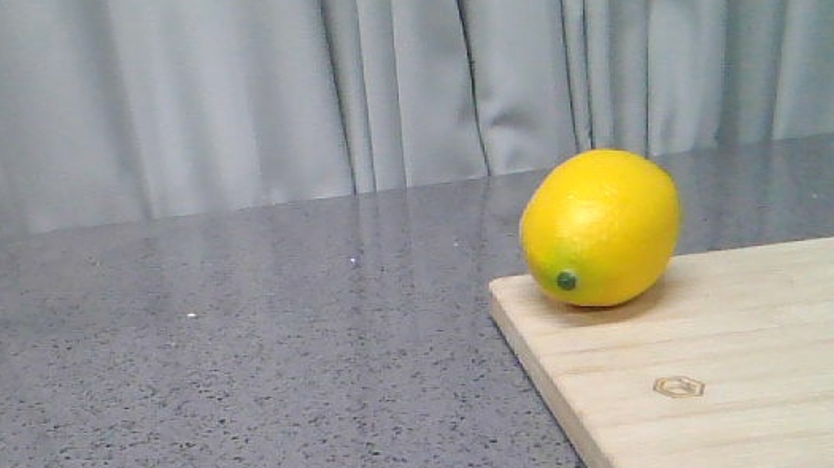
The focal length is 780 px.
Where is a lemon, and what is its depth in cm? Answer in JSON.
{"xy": [599, 226], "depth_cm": 32.6}
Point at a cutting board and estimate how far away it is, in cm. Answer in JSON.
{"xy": [691, 392], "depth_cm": 28.2}
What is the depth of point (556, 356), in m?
0.321
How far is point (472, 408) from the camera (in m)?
0.327
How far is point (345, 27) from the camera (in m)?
0.676
